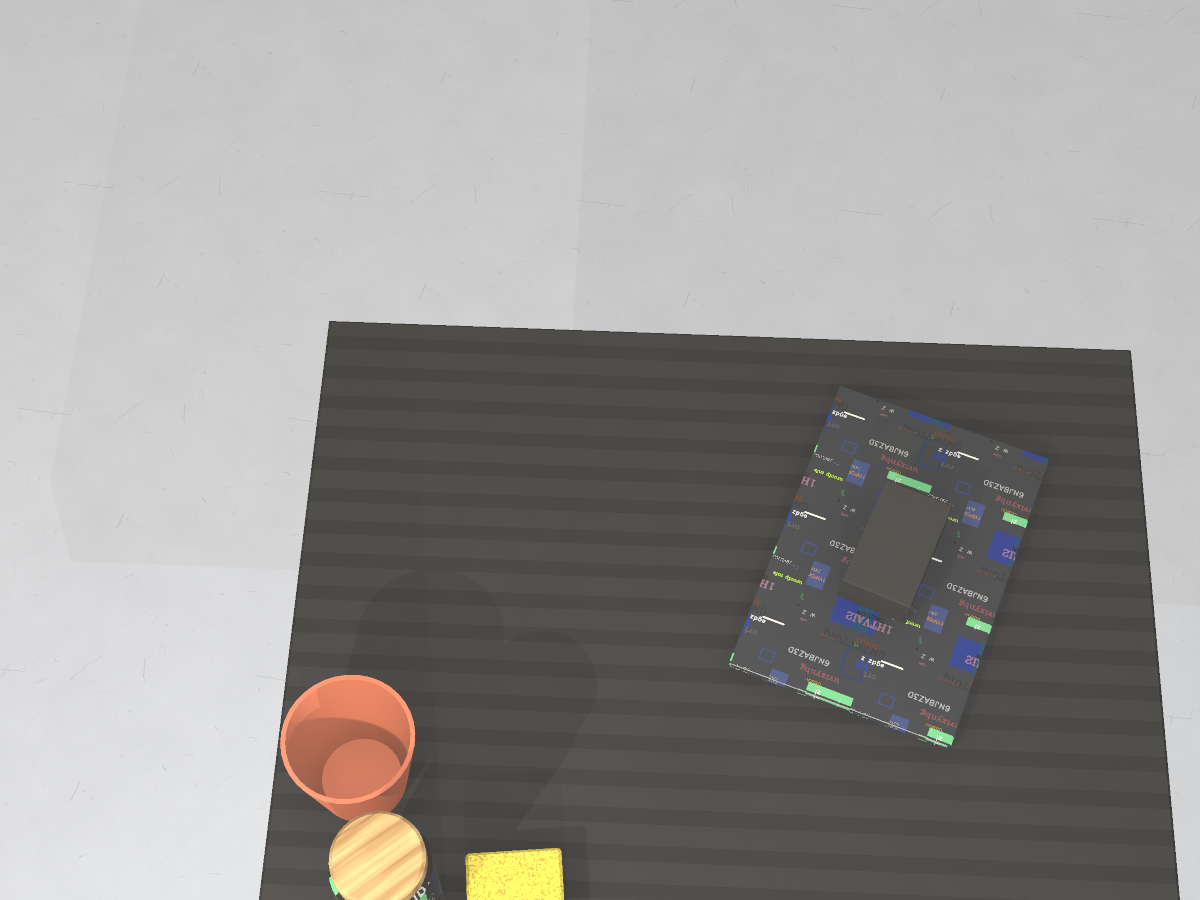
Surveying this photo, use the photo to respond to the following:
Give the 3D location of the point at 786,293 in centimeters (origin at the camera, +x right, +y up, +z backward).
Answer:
(21.5, 18.0, -226.2)

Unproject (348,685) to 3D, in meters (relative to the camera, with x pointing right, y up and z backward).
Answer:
(-0.160, -0.149, -1.247)

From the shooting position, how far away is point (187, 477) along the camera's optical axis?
215.8 cm

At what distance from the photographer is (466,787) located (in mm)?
1296

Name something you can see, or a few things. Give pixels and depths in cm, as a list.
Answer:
- book (952, 594): 134.8 cm

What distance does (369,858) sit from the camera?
1132 mm

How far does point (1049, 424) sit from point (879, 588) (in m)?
0.202

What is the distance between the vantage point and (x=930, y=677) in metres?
1.321

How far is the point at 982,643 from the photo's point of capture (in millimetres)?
1332

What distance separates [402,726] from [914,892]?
0.346 m

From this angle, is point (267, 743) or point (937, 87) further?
point (937, 87)

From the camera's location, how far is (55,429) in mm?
2185

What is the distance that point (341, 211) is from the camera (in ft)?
7.590

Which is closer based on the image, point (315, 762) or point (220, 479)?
point (315, 762)

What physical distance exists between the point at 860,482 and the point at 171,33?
1.376 meters

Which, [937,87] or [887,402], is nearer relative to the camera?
[887,402]

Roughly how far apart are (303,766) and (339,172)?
3.981 feet

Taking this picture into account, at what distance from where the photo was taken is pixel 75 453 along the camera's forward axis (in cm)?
217.1
